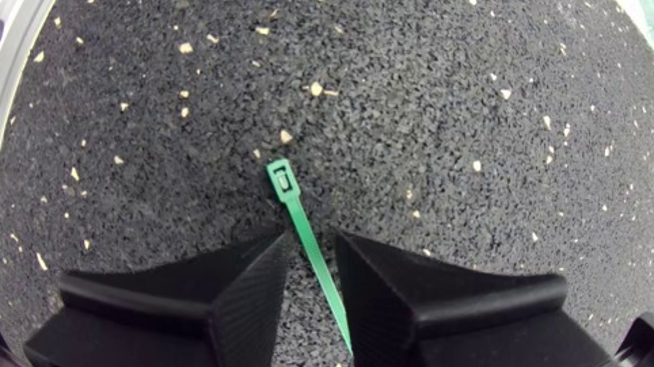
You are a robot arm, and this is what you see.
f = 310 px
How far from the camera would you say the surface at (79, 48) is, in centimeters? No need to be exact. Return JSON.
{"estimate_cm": 10}

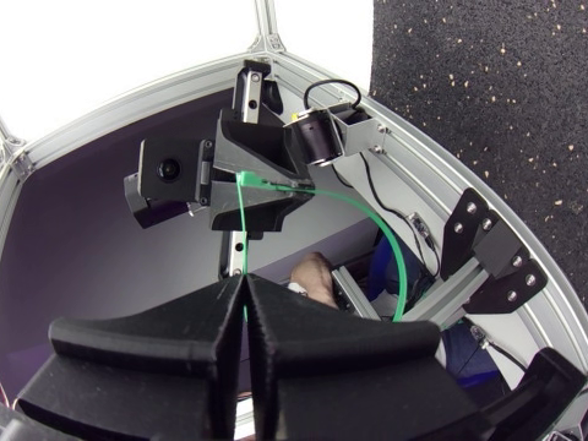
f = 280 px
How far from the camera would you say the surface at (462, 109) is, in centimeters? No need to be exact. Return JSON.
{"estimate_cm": 27}

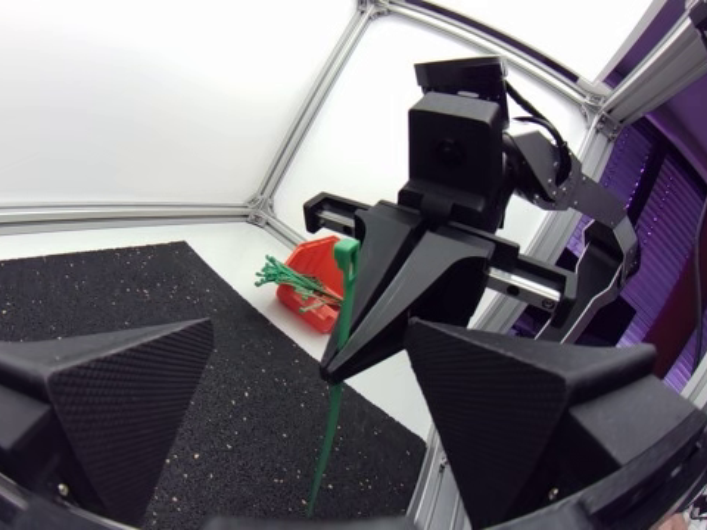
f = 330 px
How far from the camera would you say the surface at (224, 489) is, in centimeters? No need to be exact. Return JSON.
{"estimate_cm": 26}

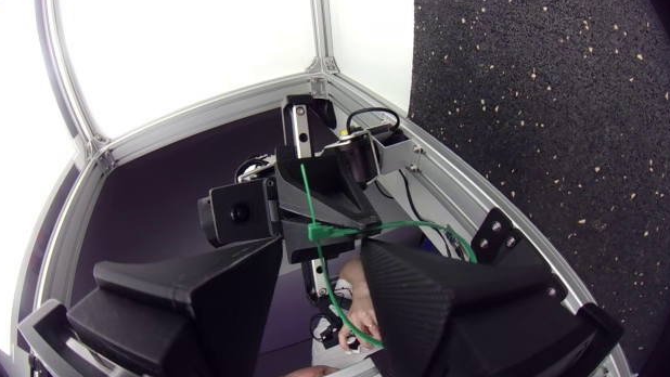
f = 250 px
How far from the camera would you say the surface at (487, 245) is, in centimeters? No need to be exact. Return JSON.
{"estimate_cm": 28}

